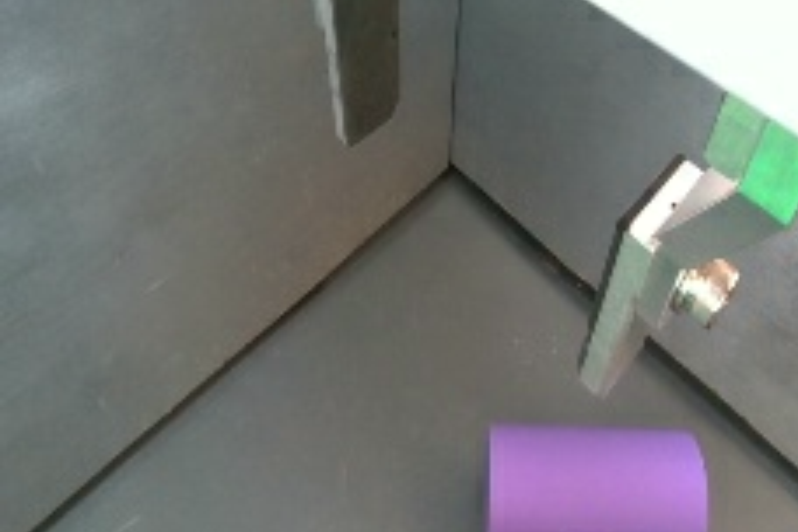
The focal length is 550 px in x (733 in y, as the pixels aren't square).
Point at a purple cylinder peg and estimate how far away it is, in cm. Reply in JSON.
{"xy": [631, 495], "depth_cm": 24.8}
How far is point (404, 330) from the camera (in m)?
0.35
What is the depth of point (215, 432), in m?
0.32
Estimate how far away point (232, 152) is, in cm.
32.6
